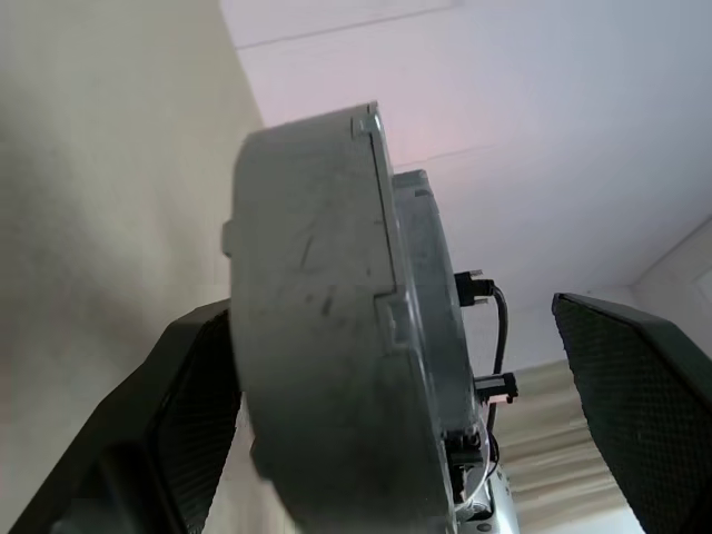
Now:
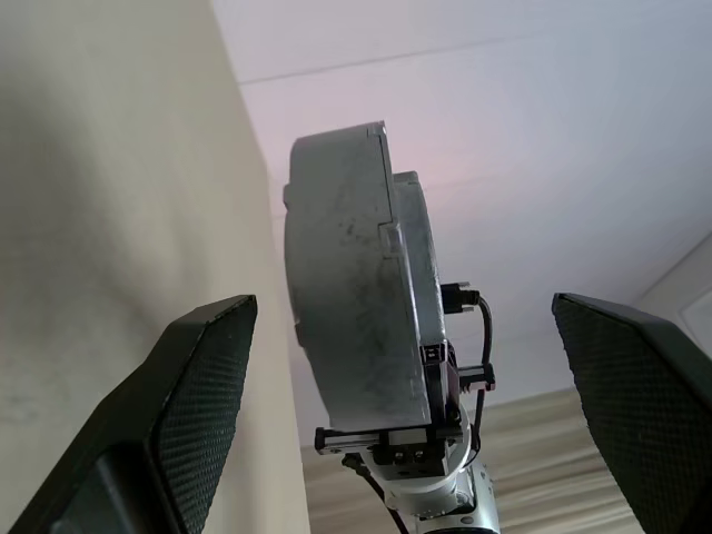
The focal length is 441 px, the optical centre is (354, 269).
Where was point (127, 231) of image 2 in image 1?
[101, 230]
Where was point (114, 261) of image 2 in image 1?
[84, 268]
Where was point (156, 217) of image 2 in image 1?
[139, 208]
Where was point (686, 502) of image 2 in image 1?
on the gripper
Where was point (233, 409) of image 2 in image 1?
on the gripper
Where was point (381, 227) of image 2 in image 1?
moved
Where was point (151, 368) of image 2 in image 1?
on the gripper
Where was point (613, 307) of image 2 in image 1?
on the gripper
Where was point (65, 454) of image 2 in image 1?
on the gripper
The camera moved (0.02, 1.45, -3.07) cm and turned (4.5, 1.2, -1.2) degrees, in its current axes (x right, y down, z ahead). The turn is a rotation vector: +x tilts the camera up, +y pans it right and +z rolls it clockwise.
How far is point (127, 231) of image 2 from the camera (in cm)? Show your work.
Match in image 1: (101, 230)
Lens distortion: small
With the camera's turn undone = (101, 230) rotated by (-4.5, -1.2, 1.2) degrees = (90, 259)
Disparity in x = 90 − 127 = -37 px
Pixels from centre = 90 − 354 = -264 px
Depth = (focal length × move right − pixels from centre × move ahead) ÷ disparity = (441 × 0.02 − (-264) × (-3.07)) ÷ (-37) = (8.82 − 810.48) ÷ (-37) = -801.66 ÷ (-37) = 21.7 cm
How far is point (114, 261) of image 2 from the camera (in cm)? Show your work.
Match in image 1: (84, 268)
Lens distortion: small
With the camera's turn undone = (84, 268) rotated by (-4.5, -1.2, 1.2) degrees = (70, 297)
Disparity in x = 70 − 114 = -44 px
Pixels from centre = 70 − 354 = -284 px
Depth = (focal length × move right − pixels from centre × move ahead) ÷ disparity = (441 × 0.02 − (-284) × (-3.07)) ÷ (-44) = (8.82 − 871.88) ÷ (-44) = -863.06 ÷ (-44) = 19.6 cm
